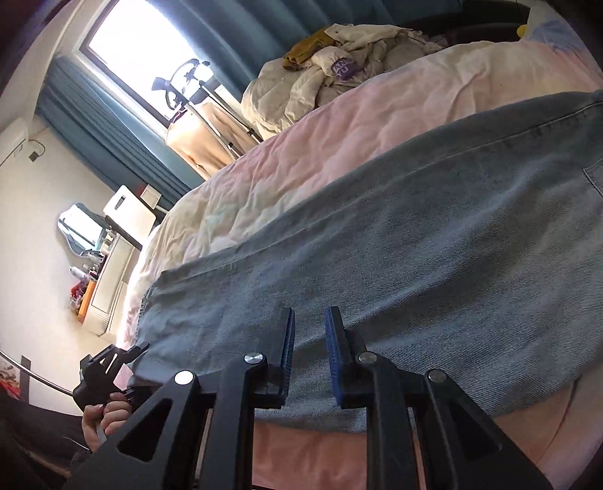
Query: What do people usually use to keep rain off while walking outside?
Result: An umbrella
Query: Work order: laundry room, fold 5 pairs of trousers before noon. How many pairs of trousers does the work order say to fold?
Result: The work order says to fold 5 pairs of trousers.
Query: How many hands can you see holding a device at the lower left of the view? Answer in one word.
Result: One
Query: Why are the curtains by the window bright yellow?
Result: The curtains aren't yellow; they are blue.
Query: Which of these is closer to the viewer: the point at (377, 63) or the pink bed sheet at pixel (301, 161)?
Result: The pink bed sheet at pixel (301, 161)
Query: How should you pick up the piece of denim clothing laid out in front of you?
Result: Pinch a fold of the fabric firmly between your fingers and lift slowly so it doesn't drag the bedding along.
